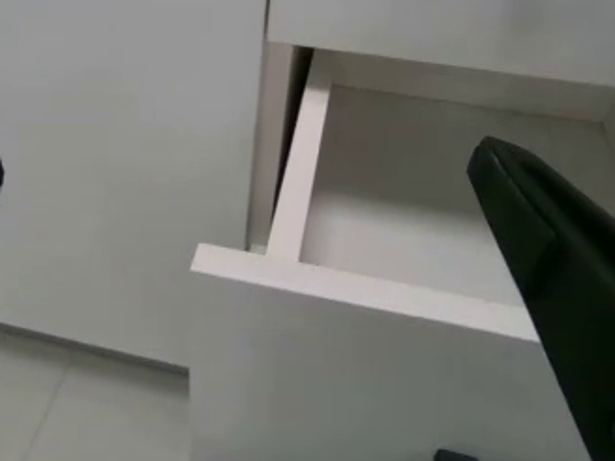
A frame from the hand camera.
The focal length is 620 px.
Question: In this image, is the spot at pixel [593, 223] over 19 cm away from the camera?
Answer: No.

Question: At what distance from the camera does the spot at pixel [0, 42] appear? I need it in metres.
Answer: Approx. 0.437 m.

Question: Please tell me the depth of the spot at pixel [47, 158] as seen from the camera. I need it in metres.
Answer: Approx. 0.513 m.

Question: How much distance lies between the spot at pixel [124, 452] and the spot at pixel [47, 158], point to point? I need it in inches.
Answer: Approx. 15.1 in.

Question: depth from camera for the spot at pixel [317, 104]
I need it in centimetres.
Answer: Approx. 44.0 cm.

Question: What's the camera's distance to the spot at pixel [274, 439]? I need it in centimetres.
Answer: Approx. 38.4 cm.

